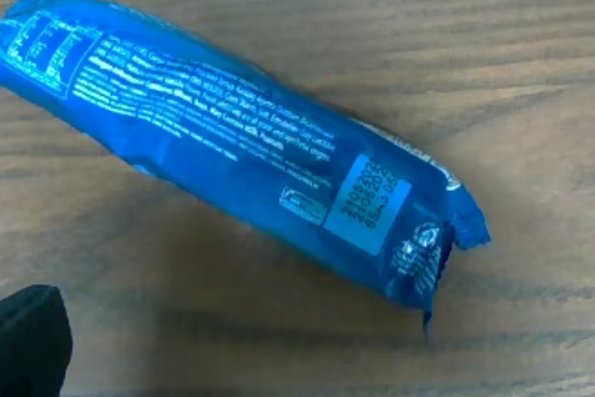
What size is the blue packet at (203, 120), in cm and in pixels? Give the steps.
Physical span ≈ 15.5 cm
Edges: (3, 18), (450, 247)
Span in pixels = √((450 − 3)² + (247 − 18)²) = 502 px
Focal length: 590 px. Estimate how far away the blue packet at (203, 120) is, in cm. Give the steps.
Depth = focal length × physical span / span in pixels = 590 × 15.5 / 502 = 18.2 cm
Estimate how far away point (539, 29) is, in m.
0.232
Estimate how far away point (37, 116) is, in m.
0.216
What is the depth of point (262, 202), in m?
0.172
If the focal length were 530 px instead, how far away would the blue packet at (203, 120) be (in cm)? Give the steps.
Depth = focal length × physical span / span in pixels = 530 × 15.5 / 502 = 16.4 cm
